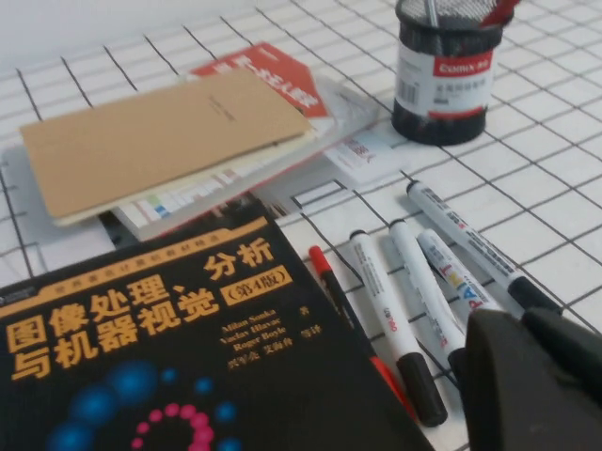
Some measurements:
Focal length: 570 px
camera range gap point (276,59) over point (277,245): 21 cm.
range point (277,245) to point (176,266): 6 cm.
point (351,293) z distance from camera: 37 cm.
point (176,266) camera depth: 35 cm.
